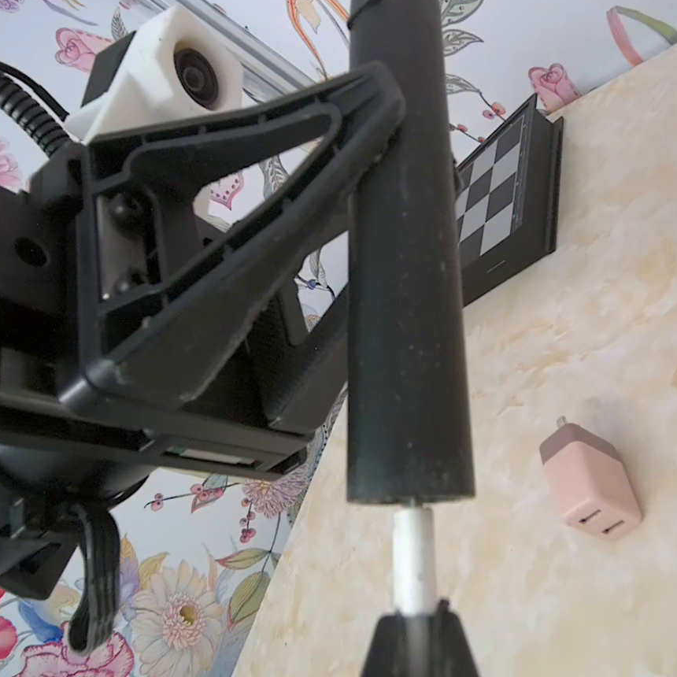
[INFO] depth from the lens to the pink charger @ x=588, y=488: 26 centimeters
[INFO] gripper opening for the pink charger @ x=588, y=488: 4 centimeters
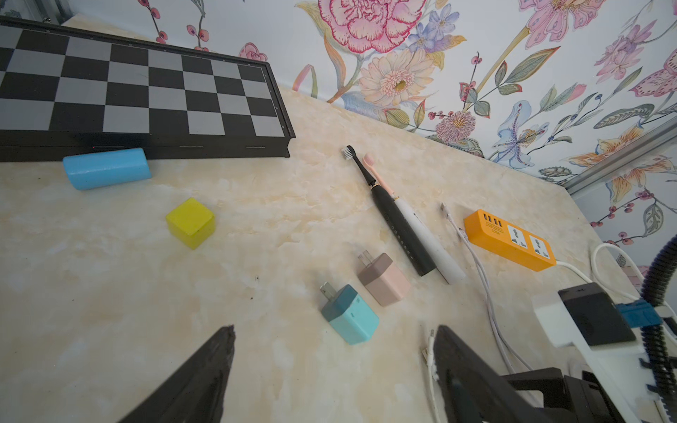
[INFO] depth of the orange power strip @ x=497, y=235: 38 centimeters
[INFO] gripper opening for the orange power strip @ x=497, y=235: 6 centimeters
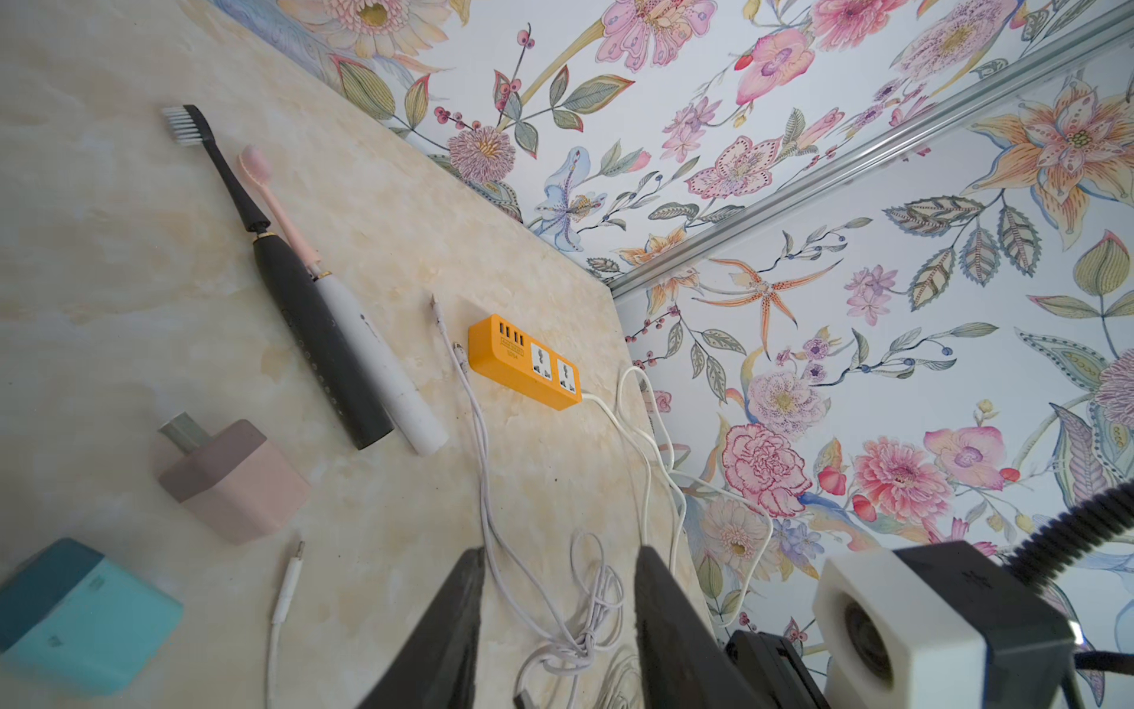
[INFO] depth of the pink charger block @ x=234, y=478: 17 centimeters
